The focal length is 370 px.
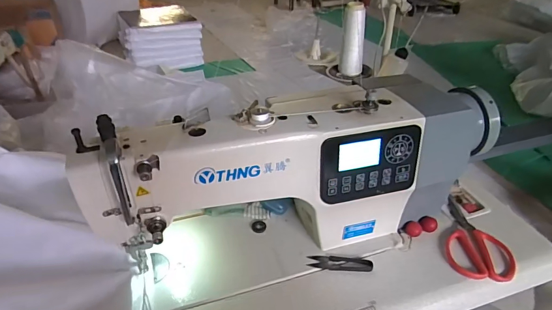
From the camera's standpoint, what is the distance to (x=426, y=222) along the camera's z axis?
646 millimetres

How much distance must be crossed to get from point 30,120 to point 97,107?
103.8cm

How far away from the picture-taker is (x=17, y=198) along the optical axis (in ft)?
2.072

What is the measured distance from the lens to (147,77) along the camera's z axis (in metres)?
1.393

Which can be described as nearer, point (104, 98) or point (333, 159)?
point (333, 159)

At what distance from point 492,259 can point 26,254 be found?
2.365ft

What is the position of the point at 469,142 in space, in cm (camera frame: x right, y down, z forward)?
(30.0, -1.9, 57.8)

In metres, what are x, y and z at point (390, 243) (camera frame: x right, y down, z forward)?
(0.192, 0.148, 0.623)

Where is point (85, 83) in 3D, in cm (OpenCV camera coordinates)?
(-71.4, -26.8, 139.8)

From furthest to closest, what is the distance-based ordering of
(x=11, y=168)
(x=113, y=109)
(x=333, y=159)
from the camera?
(x=113, y=109), (x=11, y=168), (x=333, y=159)

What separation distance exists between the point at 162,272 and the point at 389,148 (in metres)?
0.384

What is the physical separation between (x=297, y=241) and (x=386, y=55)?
0.495 meters

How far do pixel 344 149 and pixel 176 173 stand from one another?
218mm

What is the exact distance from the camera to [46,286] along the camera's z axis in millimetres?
526

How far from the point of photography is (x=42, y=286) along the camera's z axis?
1.722ft

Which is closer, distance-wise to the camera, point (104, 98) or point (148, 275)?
point (148, 275)

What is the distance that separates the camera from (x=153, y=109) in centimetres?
124.5

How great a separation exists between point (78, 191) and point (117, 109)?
1017 mm

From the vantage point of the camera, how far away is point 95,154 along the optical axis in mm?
429

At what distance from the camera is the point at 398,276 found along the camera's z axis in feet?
1.848

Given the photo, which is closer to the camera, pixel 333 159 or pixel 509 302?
pixel 333 159

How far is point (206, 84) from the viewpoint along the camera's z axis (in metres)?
1.557

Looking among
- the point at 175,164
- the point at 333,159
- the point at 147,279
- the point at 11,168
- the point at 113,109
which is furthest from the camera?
the point at 113,109
